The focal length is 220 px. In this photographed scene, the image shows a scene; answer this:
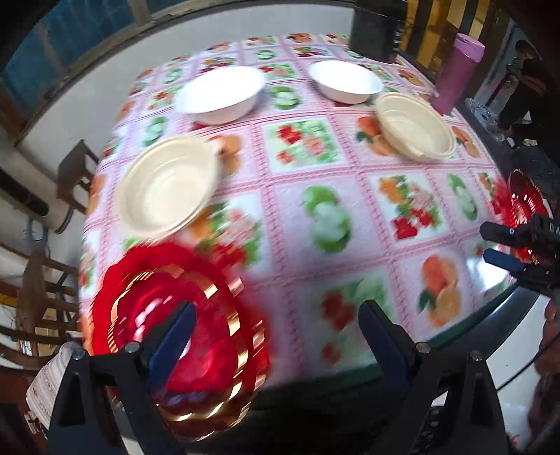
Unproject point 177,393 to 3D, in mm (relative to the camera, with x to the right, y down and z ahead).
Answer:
(-96, 148, 154)

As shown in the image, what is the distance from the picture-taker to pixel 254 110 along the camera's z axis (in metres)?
0.30

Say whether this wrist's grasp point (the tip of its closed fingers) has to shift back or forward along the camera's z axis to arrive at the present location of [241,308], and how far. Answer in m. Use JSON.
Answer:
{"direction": "forward", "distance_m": 0.035}

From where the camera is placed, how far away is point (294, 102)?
30.4 cm

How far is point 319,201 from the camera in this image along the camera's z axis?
240 mm

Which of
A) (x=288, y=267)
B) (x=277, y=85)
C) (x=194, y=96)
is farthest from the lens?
(x=277, y=85)

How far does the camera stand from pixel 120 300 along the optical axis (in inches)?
7.32

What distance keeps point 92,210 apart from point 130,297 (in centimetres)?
18.6

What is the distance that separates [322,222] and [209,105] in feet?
0.92

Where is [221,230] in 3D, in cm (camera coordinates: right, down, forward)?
(-6.2, -1.2, 23.5)

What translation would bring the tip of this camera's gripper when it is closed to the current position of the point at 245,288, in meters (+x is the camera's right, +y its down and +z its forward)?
(-0.031, 0.013, 0.082)

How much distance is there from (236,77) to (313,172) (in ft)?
0.76

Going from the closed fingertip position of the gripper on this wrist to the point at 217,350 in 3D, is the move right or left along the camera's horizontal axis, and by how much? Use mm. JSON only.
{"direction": "left", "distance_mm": 53}

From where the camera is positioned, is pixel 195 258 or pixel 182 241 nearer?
pixel 195 258

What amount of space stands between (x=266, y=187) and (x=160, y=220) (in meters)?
0.14

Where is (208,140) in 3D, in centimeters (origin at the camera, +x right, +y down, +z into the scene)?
(-10.1, -14.9, 28.5)

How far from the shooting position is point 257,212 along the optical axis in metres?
0.24

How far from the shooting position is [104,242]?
233mm

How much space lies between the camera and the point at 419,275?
0.670 ft

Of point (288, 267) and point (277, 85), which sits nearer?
point (288, 267)

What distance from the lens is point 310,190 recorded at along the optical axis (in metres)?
0.25

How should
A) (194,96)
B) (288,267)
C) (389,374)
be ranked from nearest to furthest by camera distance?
(389,374)
(288,267)
(194,96)

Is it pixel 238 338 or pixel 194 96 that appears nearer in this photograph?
pixel 238 338

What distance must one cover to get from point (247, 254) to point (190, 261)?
0.06m

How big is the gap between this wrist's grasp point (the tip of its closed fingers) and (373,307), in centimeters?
6.0

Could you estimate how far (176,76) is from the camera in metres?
0.38

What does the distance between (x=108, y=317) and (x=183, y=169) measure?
0.705ft
